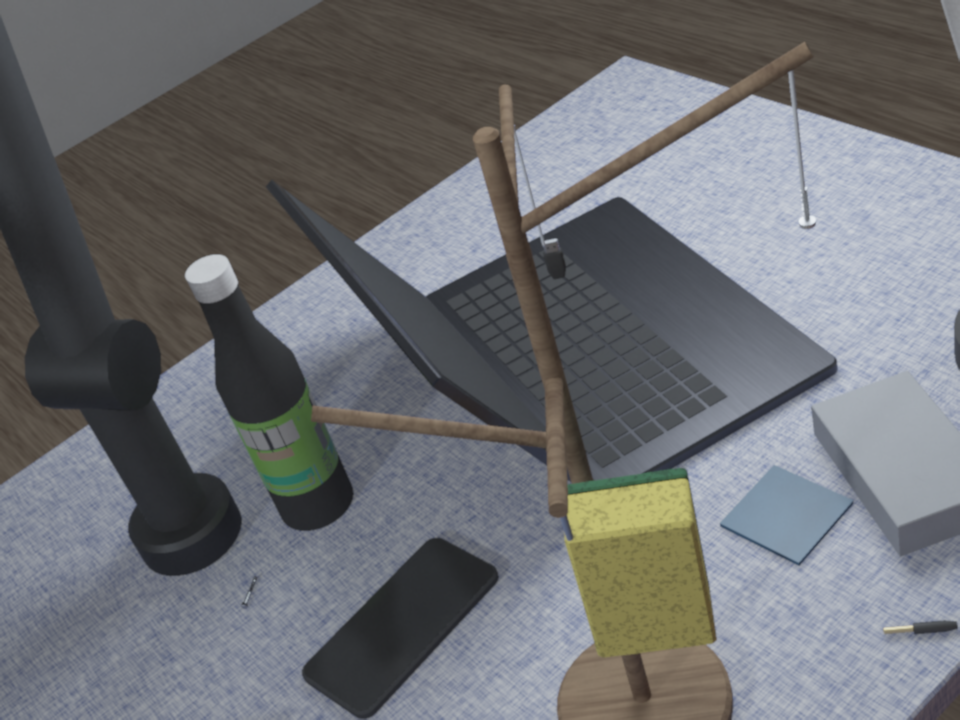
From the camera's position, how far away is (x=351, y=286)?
917mm

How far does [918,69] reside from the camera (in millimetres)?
2716

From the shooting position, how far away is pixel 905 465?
87.3cm

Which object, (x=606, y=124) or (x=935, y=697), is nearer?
(x=935, y=697)

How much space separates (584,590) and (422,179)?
7.598 feet

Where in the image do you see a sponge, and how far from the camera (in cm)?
(640, 563), 59.4 cm

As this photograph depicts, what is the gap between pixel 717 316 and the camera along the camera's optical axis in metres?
1.058

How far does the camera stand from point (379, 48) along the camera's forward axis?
3.389m

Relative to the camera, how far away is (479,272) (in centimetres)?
118.1

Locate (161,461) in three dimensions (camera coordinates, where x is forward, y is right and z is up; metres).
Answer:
(0.954, -0.229, -0.073)

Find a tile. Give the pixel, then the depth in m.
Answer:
[786, 514], 0.901 m

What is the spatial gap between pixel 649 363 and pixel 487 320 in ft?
0.522

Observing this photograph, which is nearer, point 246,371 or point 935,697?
point 935,697

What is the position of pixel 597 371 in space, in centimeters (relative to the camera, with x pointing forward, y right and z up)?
(104.2, 9.2, -0.9)

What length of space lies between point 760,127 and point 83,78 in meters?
2.482

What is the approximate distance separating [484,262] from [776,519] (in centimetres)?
41.8

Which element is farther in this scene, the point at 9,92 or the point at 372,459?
the point at 372,459

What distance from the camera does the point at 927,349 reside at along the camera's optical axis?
39.01 inches

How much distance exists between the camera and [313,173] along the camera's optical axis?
2996 mm
